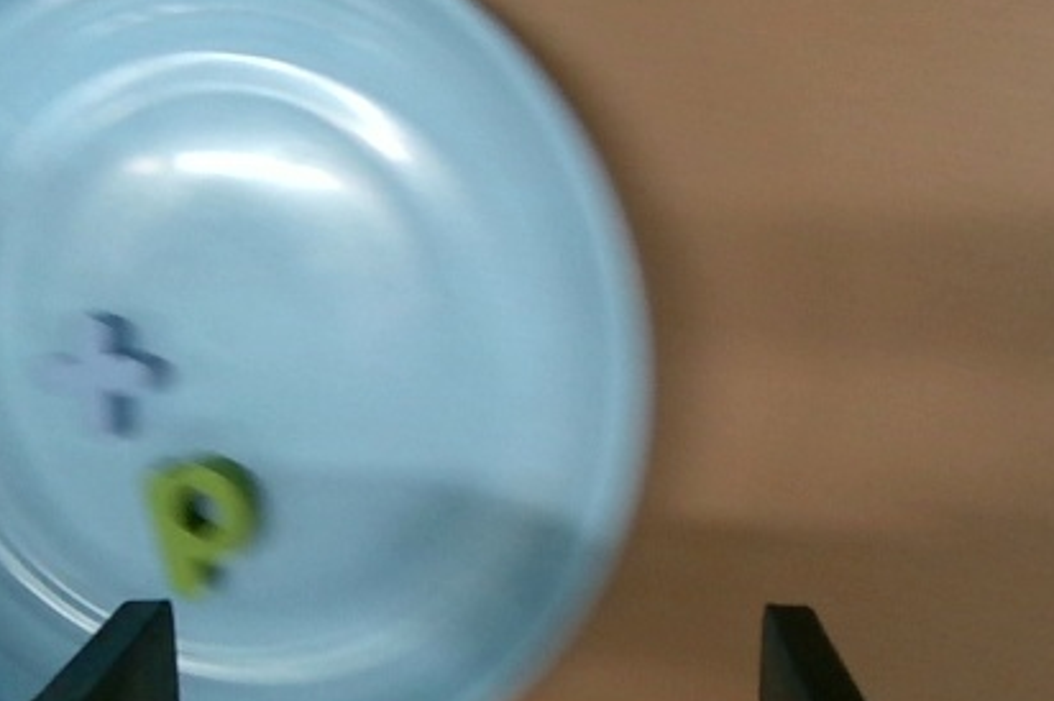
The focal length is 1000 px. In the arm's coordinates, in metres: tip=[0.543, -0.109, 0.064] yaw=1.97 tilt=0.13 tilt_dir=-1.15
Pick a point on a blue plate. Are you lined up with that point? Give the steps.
Blue plate: at (200, 272)
Spot straight below the gripper: (517, 541)
Offset right in the image ≈ -0.075 m
Offset up in the image ≈ 0.060 m
Image right, in the arm's axes = (cos(yaw), sin(yaw)) = (cos(1.97), sin(1.97)) = (-0.389, 0.921)
Image up, in the arm's axes = (-sin(yaw), cos(yaw)) = (-0.921, -0.389)
Move = offset right × image right + offset up × image up = -0.075 × (-0.389, 0.921) + 0.060 × (-0.921, -0.389) = (-0.026, -0.092) m
New position = tip + move = (0.543, -0.109) + (-0.026, -0.092) = (0.517, -0.201) m
Length of the move = √((-0.026)² + (-0.092)²) = 0.096 m
Lined up (within 0.02 m)? 0.096 ≥ 0.02, so no
